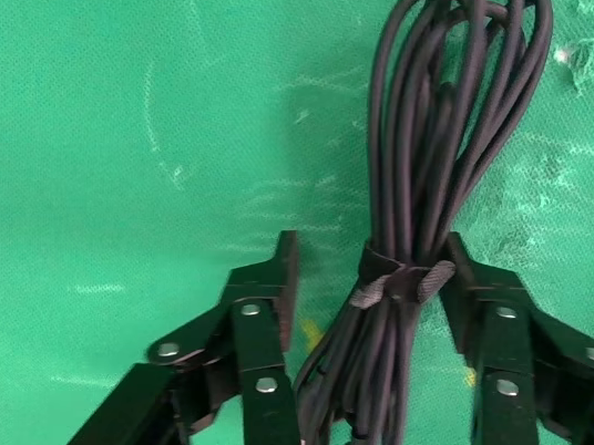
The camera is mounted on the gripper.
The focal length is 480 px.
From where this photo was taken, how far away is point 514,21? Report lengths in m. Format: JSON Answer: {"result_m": 0.124}
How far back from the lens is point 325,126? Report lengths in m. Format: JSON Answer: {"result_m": 0.159}
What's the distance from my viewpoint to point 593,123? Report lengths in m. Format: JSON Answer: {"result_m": 0.144}
